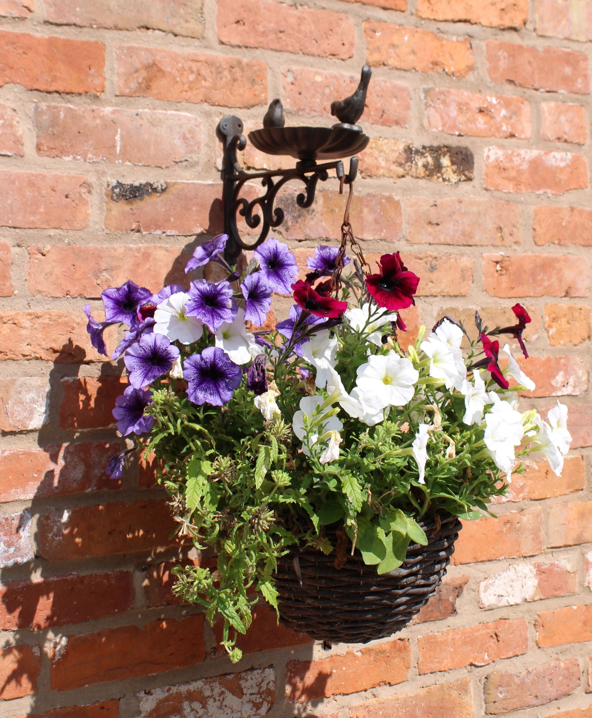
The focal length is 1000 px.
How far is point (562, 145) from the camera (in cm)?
159.1
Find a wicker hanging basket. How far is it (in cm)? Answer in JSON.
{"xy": [362, 589], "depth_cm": 111.5}
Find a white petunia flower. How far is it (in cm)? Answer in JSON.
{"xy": [387, 381], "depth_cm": 108.8}
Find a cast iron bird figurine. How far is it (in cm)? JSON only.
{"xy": [353, 101], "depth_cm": 115.0}
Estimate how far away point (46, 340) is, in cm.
127.4
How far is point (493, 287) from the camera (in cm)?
153.4
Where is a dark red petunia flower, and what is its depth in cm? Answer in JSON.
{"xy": [392, 284], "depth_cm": 110.1}
